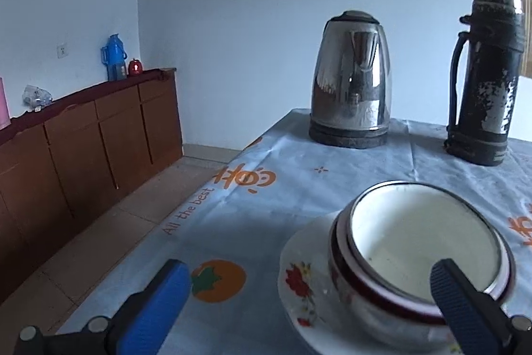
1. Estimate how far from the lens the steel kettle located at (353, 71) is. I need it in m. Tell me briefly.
Somewhere near 0.479 m.
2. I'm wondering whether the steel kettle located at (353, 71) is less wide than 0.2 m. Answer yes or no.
Yes.
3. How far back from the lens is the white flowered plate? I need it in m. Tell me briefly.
0.171 m.
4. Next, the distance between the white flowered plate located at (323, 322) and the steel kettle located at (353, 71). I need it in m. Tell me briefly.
About 0.422 m.
